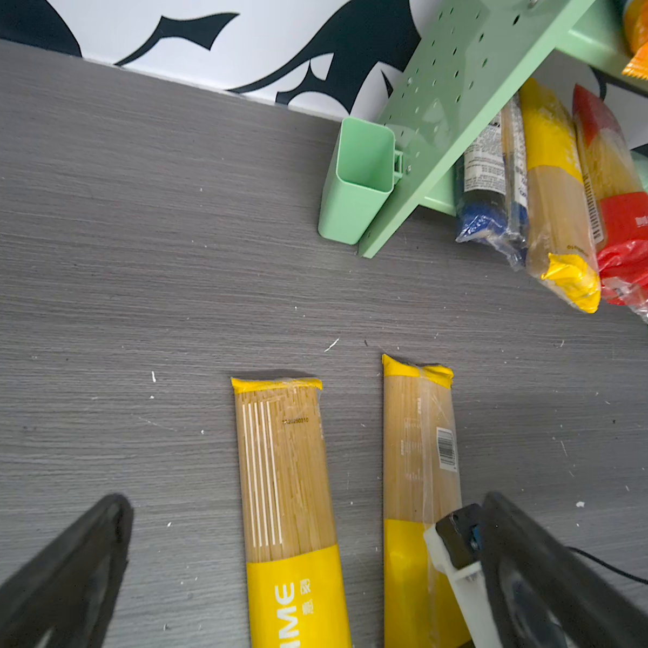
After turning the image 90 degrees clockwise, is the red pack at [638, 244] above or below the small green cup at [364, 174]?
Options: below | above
below
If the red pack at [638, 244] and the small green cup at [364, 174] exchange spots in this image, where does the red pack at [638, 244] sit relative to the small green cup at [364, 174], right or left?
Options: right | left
left
